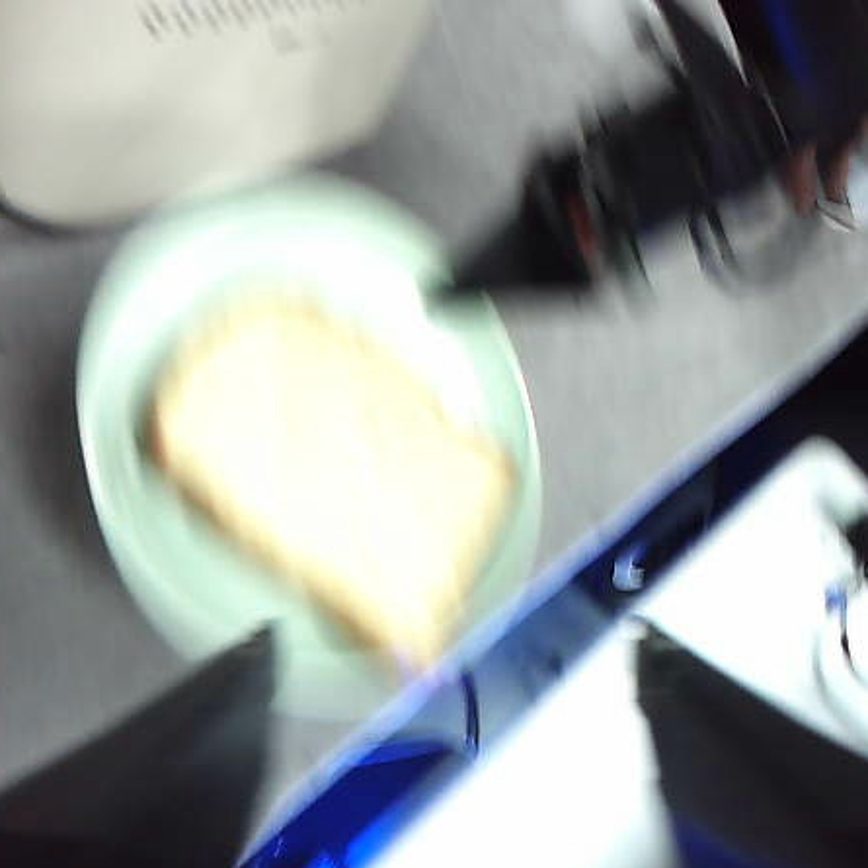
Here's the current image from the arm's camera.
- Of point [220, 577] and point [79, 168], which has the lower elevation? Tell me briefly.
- The one that's lower is point [79, 168].
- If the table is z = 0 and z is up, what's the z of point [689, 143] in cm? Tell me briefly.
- Point [689, 143] is 21.2 centimeters above the table.
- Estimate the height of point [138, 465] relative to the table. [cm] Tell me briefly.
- Measured up from the table, point [138, 465] is at 10.1 centimeters.
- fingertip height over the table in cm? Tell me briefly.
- To bring its tips level with the table, the hand must descend 28.1 centimeters.
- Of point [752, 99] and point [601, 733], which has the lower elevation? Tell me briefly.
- Of point [752, 99] and point [601, 733], point [601, 733] is lower.
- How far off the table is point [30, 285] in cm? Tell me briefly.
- Relative to the table, the height of point [30, 285] is 0.0 centimeters.
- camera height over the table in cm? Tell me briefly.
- The camera is 40.0 centimeters above the table.
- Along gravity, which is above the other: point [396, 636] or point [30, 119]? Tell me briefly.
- Of point [396, 636] and point [30, 119], point [396, 636] is higher.
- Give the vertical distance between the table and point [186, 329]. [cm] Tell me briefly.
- Relative to the table, the height of point [186, 329] is 10.5 centimeters.
